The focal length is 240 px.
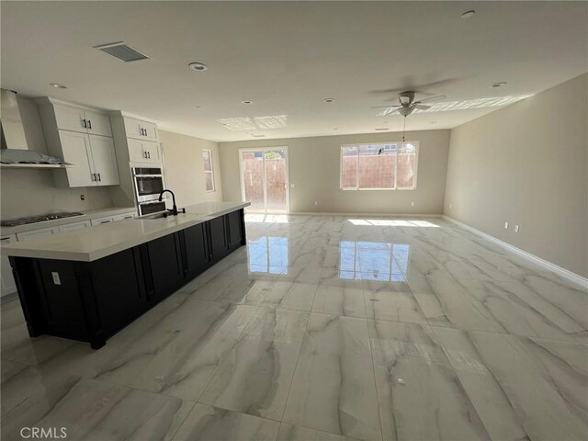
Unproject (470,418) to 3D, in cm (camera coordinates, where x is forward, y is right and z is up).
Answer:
(144, 106, -118)

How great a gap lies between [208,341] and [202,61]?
2731 millimetres

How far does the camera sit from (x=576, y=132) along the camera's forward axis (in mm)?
3102

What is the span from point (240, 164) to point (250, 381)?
7713 mm

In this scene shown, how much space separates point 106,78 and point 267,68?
1918mm

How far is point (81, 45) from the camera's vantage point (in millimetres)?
2107

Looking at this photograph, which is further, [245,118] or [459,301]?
[245,118]

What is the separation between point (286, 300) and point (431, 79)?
10.9ft

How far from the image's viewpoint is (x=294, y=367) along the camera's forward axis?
1.85 meters

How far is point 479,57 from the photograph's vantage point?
2.49m

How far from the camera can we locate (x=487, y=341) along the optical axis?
2.09m

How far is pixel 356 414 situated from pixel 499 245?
4.83m

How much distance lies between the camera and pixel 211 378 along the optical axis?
1.75 metres

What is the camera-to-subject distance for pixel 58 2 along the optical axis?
1.59 m

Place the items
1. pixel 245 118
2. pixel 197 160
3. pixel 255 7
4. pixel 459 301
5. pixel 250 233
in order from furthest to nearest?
pixel 197 160 > pixel 250 233 > pixel 245 118 > pixel 459 301 > pixel 255 7

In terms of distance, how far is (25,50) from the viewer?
2.15 m

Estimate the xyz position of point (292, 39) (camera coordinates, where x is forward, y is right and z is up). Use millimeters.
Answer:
(2104, -12, 1586)

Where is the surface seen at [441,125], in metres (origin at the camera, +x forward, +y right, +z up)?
(6.33, 3.88, 2.50)

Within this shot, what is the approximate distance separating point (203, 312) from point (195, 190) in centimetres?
540

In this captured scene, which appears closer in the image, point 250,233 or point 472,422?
point 472,422

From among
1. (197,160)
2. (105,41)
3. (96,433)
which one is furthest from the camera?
(197,160)

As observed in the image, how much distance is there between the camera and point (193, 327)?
236cm

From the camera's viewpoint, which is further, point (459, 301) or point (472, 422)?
point (459, 301)
